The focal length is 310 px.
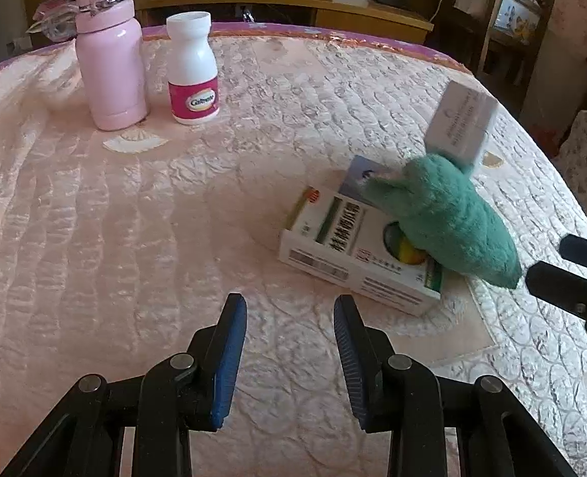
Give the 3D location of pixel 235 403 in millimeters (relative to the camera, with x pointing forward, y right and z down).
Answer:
(145, -30, 86)

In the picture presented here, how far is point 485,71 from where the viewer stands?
3.502 feet

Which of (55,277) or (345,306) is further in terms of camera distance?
(55,277)

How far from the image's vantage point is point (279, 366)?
0.160 meters

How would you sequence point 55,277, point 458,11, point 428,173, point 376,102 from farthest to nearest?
point 458,11 > point 376,102 > point 55,277 > point 428,173

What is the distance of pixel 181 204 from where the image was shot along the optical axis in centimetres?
21.8

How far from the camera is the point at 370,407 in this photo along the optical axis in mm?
67

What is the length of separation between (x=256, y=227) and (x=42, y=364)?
17.3 centimetres

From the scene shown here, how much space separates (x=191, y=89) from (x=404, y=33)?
1268 mm

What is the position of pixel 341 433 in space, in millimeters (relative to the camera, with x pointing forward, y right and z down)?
(140, 25, 102)

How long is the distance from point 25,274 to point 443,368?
0.291m

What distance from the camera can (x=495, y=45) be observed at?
97.9cm

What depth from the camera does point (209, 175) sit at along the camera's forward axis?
0.782ft

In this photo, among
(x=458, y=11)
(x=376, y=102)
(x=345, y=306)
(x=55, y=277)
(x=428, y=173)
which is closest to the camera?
(x=345, y=306)

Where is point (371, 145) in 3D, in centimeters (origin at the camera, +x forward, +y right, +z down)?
(29.0, 7.6, -9.0)

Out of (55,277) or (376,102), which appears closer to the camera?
(55,277)

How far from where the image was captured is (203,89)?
252mm

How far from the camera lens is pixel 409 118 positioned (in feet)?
1.105

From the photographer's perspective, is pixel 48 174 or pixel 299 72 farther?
pixel 299 72

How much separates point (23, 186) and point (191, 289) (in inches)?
8.14

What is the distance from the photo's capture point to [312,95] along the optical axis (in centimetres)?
33.8

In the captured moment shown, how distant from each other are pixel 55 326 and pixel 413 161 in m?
0.231

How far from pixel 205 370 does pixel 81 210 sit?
198 millimetres
